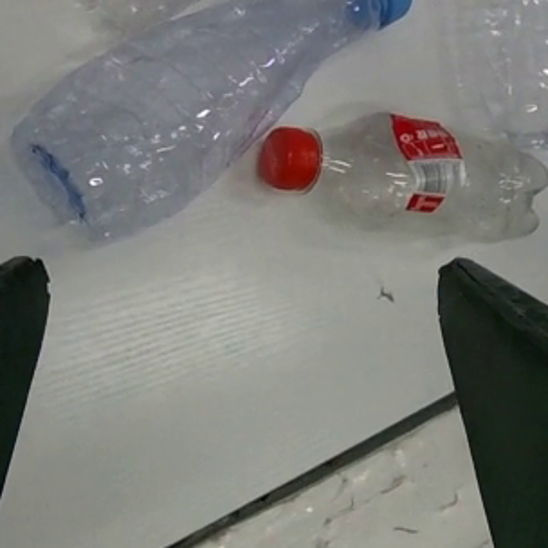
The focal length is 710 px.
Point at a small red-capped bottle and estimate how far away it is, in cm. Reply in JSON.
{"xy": [401, 170], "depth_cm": 34.3}
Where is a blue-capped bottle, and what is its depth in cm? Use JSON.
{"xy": [193, 98], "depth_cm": 27.9}
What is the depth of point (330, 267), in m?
0.376
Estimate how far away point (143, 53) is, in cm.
29.4
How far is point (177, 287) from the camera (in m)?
0.323
